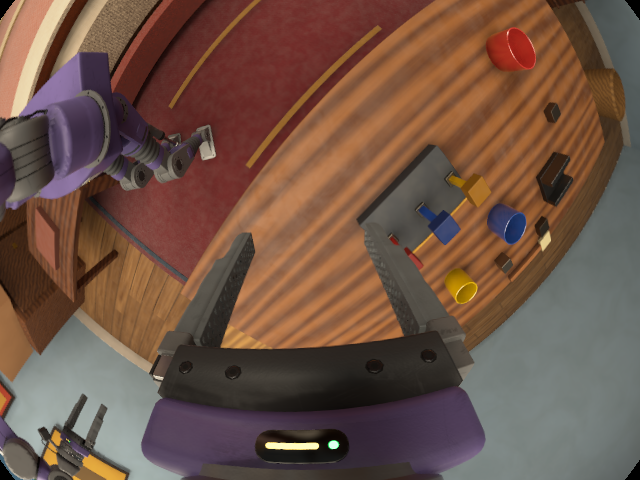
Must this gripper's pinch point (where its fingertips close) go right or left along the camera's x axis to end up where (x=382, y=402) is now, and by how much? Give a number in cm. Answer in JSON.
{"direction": "right", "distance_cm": 2.3}

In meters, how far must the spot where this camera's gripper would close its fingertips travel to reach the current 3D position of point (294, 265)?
0.311

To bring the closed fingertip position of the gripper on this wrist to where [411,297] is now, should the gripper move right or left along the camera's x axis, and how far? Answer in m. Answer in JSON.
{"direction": "right", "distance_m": 0.046}

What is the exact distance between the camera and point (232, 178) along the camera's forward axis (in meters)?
1.126

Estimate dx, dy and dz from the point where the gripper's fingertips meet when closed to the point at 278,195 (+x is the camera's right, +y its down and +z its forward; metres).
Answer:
(-0.066, -0.078, 0.239)

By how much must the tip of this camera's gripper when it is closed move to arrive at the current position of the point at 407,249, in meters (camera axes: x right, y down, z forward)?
(0.139, 0.016, 0.164)

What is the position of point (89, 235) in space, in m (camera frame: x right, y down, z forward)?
(-1.841, -0.036, 1.221)

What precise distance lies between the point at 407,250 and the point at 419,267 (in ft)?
0.109

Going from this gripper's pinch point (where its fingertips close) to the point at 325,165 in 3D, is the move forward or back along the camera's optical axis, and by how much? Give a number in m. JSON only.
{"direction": "forward", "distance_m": 0.219}

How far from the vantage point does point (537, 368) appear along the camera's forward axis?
1216 mm

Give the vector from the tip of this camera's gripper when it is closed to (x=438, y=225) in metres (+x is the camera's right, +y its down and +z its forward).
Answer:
(0.177, -0.019, 0.136)

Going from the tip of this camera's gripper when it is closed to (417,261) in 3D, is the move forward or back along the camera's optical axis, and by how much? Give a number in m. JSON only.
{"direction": "forward", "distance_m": 0.158}

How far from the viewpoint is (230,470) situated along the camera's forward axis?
24mm

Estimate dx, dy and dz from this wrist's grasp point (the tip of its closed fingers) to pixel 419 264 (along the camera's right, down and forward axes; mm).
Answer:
(157, 38, 160)

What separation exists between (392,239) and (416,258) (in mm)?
82

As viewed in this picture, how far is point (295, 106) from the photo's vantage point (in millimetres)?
978

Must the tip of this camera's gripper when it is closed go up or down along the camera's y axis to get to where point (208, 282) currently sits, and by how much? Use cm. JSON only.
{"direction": "down", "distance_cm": 2.3}

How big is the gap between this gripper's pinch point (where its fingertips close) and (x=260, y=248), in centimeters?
30.5

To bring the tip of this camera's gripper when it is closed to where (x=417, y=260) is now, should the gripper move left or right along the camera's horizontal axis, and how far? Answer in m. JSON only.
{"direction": "right", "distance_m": 0.152}
